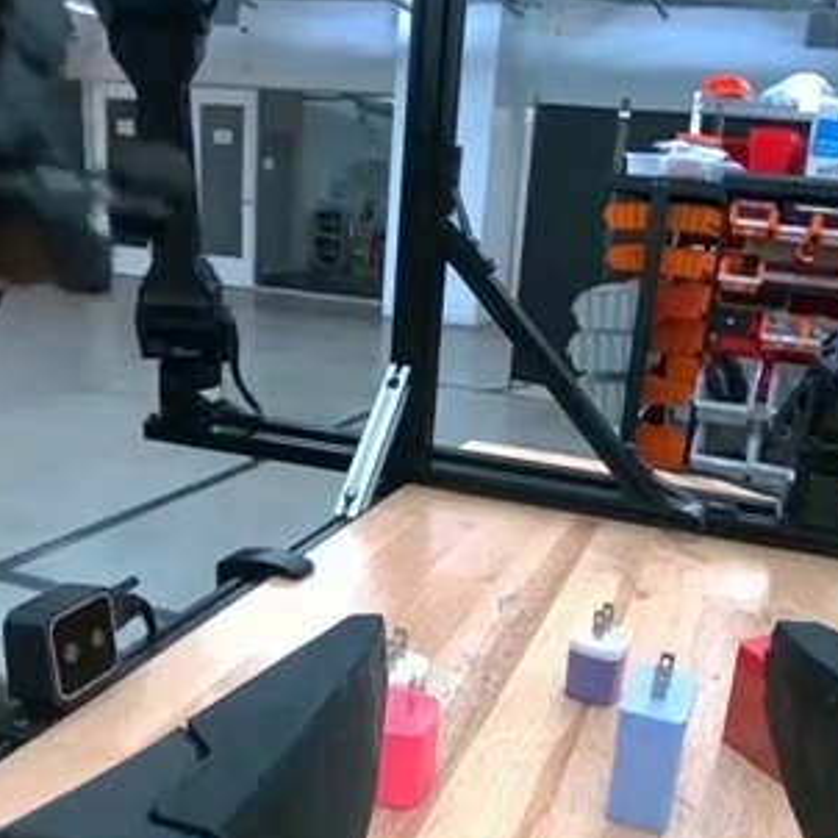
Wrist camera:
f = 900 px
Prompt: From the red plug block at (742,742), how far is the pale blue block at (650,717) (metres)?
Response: 0.099 meters

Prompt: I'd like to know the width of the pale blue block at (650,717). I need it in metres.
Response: 0.027 meters

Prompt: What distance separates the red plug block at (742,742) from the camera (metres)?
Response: 0.447 meters

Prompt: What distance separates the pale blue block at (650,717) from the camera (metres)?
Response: 0.374 meters

